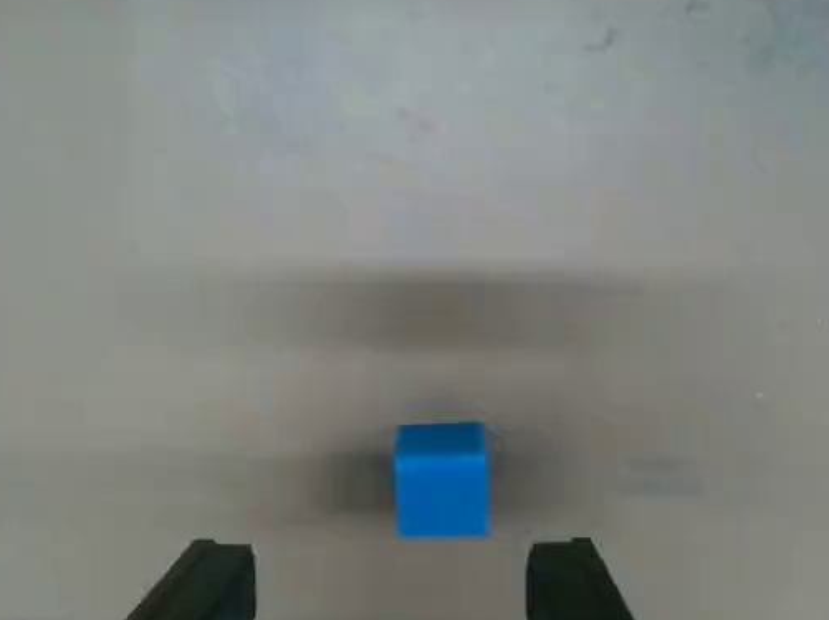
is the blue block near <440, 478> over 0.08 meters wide No.
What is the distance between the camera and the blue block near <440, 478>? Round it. 0.24 meters.
